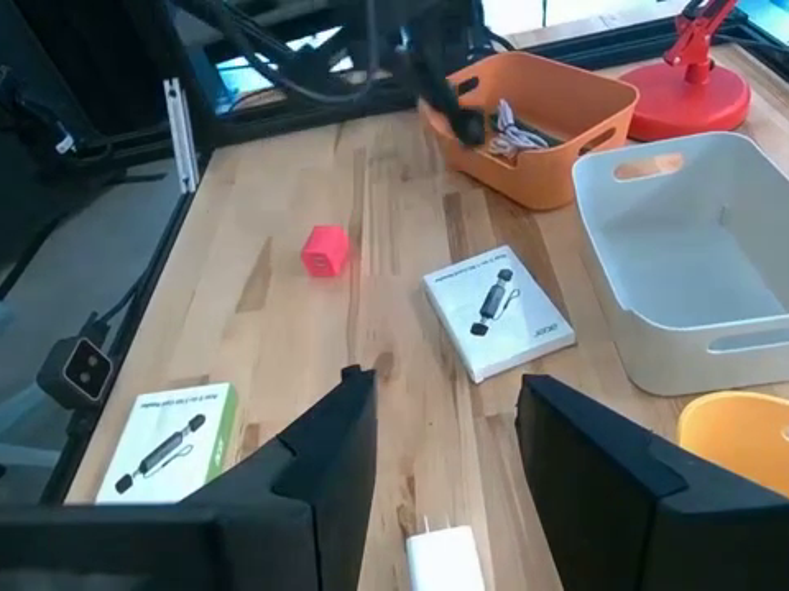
Is the claim 'the pink block at (324, 251) is nearer the camera than the white charger' false? Answer: yes
Is it correct to say that the pink block at (324, 251) sits farther from the camera than the white charger? Answer: yes
If someone blew on the white bin at (733, 281) from the side facing the middle of the photo, which way would it drift in the image, left or right? Answer: right
